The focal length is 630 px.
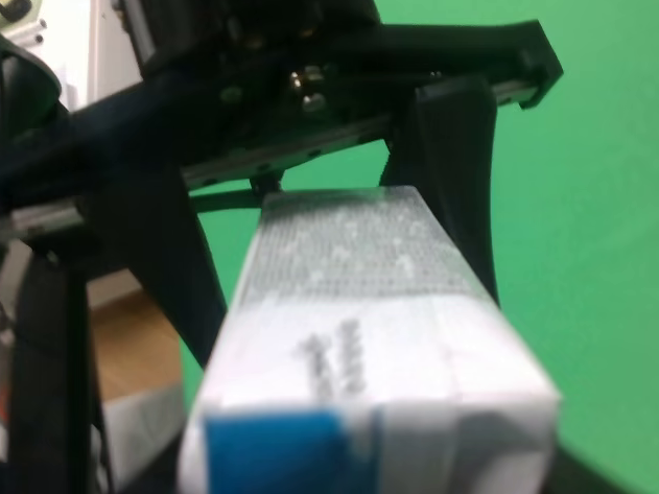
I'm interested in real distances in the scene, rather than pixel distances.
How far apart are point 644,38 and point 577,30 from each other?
0.047 metres

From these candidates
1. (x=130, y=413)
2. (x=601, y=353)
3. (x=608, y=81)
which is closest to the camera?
(x=601, y=353)

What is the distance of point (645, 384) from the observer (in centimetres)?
36.5

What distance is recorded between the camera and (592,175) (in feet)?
1.412

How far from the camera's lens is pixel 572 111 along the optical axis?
1.479 ft

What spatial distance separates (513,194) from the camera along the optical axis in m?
0.446

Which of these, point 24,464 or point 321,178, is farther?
point 321,178

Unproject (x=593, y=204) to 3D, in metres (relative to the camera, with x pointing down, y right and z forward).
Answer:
(-0.028, 0.175, 0.425)

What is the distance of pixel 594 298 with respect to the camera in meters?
0.400

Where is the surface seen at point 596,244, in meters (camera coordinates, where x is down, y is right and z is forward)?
(-0.001, 0.174, 0.417)

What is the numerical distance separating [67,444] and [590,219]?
15.04 inches

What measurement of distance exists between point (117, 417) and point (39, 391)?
0.621ft

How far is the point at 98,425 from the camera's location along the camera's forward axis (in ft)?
1.633

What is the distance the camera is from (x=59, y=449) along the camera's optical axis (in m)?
0.432

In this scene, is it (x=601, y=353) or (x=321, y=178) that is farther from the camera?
(x=321, y=178)

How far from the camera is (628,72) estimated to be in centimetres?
44.6

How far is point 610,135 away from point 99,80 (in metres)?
0.591
